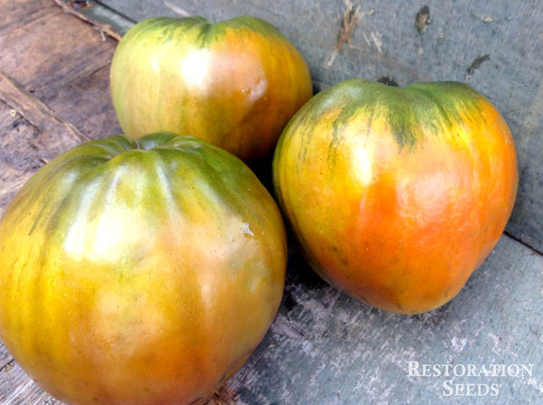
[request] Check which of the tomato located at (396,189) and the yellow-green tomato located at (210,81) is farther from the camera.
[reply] The yellow-green tomato.
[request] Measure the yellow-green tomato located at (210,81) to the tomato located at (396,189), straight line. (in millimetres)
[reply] About 104 millimeters.
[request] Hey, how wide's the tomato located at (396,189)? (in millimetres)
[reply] About 88 millimeters.
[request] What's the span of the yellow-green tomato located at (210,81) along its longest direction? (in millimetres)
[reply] About 90 millimeters.
